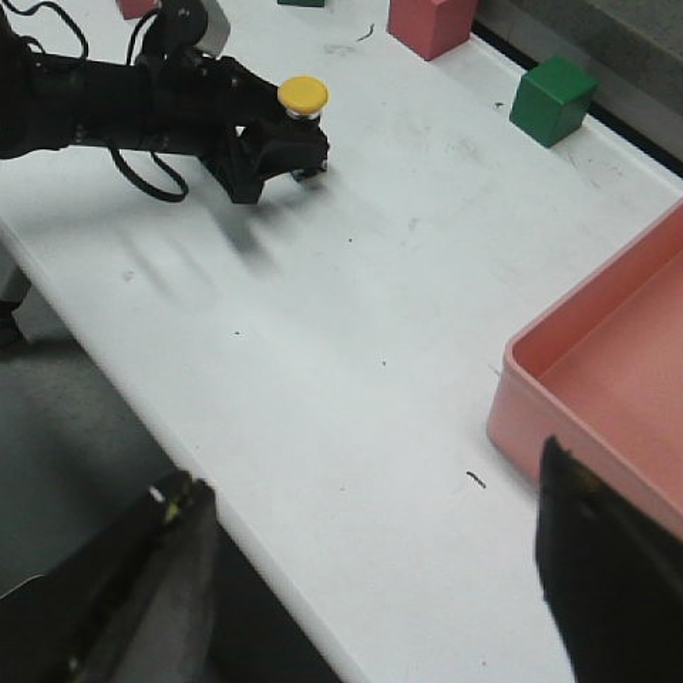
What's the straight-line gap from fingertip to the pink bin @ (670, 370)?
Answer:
438 mm
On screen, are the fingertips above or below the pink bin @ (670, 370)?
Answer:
below
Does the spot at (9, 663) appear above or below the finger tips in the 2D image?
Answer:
below
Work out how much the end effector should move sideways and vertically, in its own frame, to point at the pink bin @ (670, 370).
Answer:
right: 214 mm; down: 133 mm
